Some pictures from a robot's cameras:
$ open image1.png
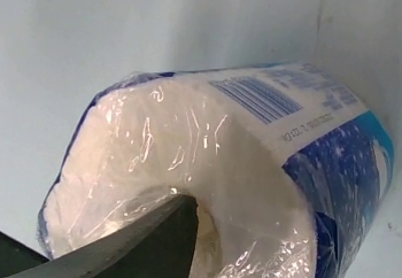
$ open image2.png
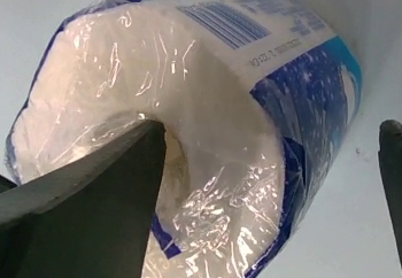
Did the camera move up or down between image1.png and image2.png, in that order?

Down

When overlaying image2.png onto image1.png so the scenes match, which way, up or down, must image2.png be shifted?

Down

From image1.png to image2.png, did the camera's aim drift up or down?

Down

